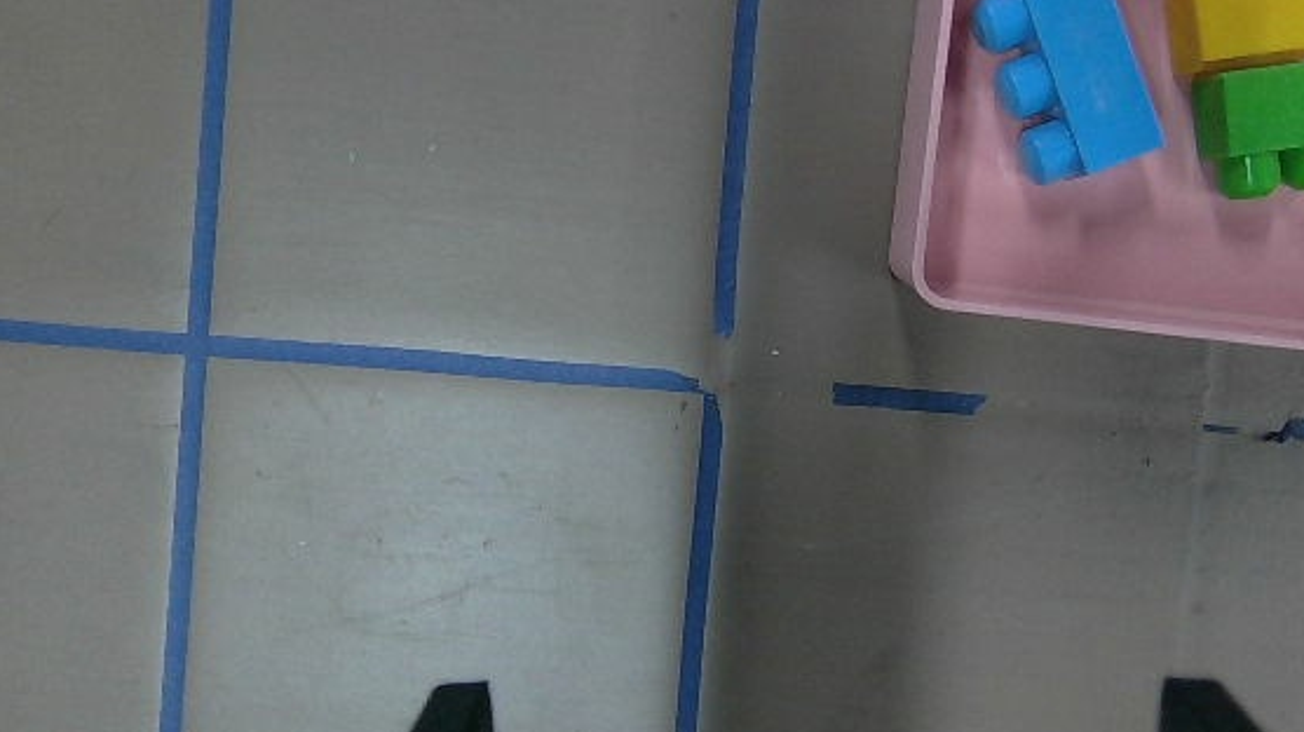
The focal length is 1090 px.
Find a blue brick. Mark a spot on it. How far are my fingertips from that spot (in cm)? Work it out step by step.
Where the fingertips would meet: at (831, 692), depth ≈ 16.0 cm
Blue brick: at (1077, 73), depth ≈ 48.5 cm
Ahead = object depth − fingertip depth = 48.5 − 16.0 = 32.5 cm
Right of the fingertips ≈ 13.5 cm
Down from the fingertips ≈ -15.9 cm
Straight-line distance = √(ahead² + right² + down²) = √(32.5² + 13.5² + (-15.9)²) = 38.6 cm
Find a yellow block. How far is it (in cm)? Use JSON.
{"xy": [1248, 5], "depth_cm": 48.6}
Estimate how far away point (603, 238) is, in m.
0.509
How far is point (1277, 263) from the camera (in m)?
0.527
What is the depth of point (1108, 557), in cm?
52.9
